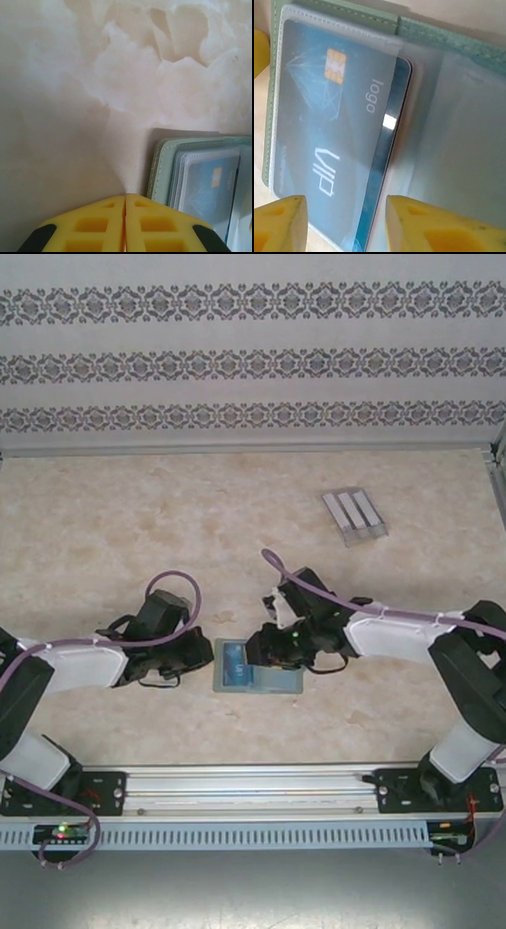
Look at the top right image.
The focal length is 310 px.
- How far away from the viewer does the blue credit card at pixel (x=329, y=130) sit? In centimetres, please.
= 11
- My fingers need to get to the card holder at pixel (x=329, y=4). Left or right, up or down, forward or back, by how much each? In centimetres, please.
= left by 1 / up by 5 / forward by 5
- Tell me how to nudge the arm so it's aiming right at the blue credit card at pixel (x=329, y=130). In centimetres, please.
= left by 1 / up by 1
